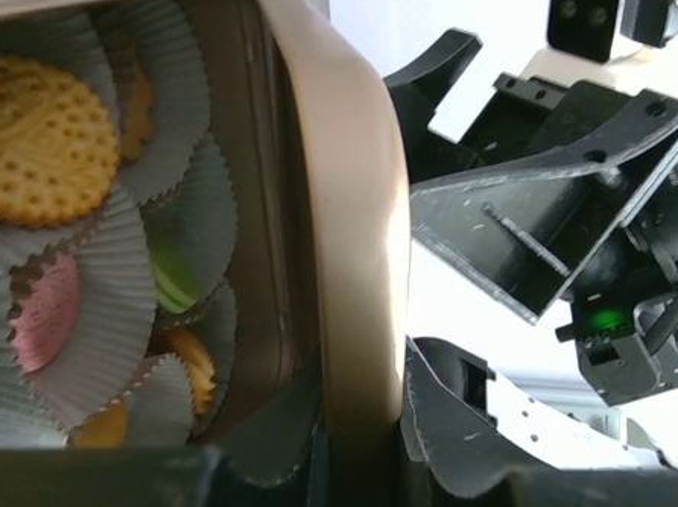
| the tan swirl cookie at [47, 158] offset left or right of the fingertips | left 89 millimetres |
| the tan swirl cookie at [47, 158] offset from the jaw tips along pointing direction | 46 millimetres |
